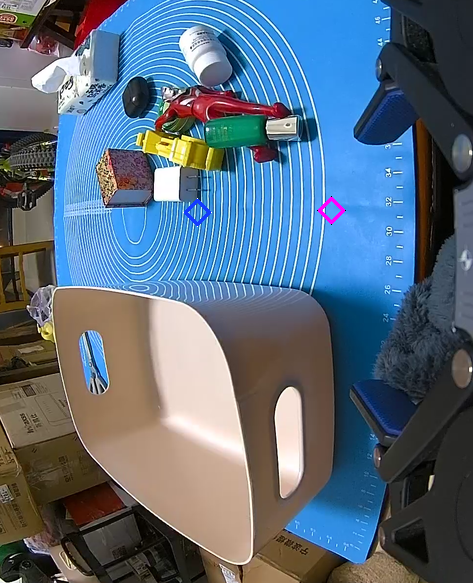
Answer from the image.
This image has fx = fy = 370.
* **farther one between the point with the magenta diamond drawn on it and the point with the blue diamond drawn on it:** the point with the blue diamond drawn on it
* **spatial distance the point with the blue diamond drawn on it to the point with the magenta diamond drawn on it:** 14.9 cm
